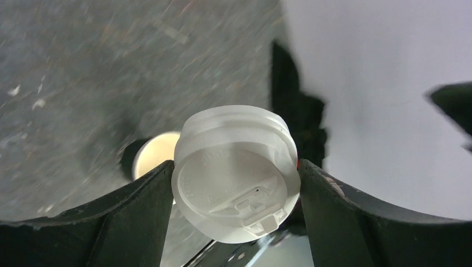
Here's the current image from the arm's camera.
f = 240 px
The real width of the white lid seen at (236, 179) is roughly 0.07m.
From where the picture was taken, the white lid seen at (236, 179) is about 0.13m away.
